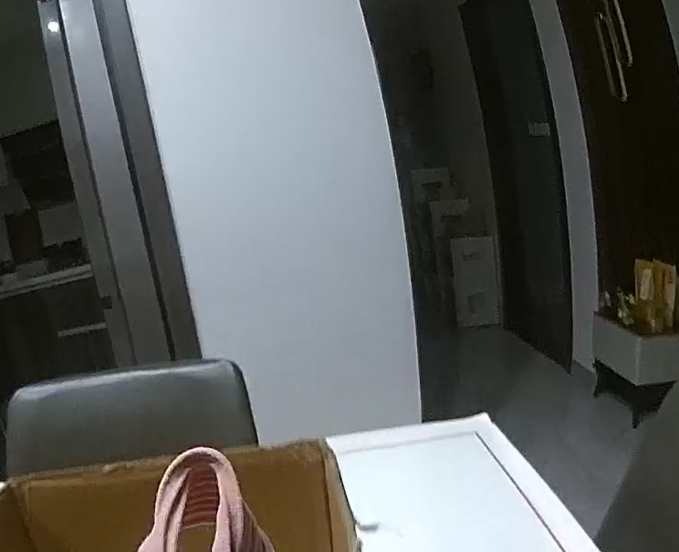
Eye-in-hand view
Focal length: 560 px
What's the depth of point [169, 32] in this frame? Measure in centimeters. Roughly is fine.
132 centimeters

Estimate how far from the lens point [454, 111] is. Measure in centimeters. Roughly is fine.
364 centimeters

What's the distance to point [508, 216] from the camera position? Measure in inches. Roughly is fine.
133 inches

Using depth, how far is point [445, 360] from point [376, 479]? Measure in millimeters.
2564 millimeters

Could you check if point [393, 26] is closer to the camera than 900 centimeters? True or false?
True

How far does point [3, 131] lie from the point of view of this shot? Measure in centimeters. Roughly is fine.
313 centimeters

